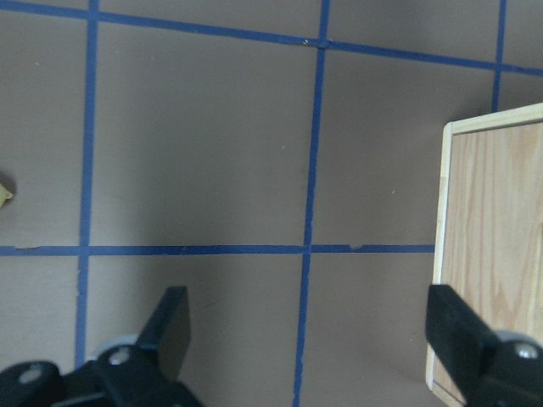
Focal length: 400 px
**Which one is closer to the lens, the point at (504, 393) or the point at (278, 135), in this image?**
point at (504, 393)

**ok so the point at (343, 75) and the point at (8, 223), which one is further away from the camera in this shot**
point at (343, 75)

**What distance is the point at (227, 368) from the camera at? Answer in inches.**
17.5

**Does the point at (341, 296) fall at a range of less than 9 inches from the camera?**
No

